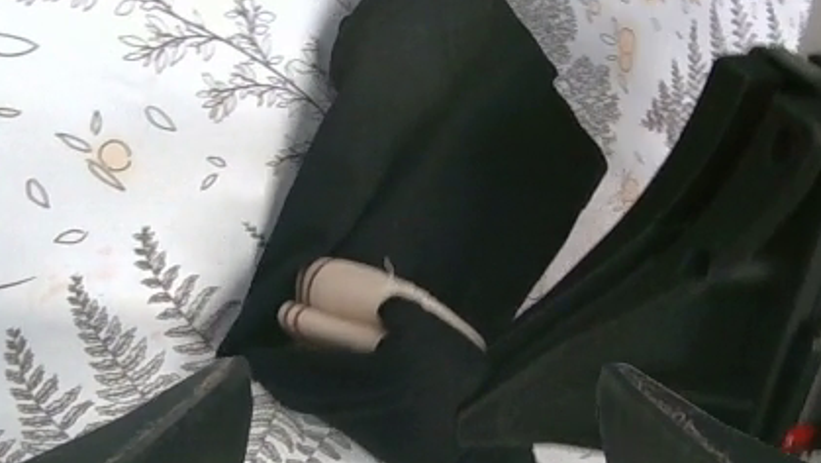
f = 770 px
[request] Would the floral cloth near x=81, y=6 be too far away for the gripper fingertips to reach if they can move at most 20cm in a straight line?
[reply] No
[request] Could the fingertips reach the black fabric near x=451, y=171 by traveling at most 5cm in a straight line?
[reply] No
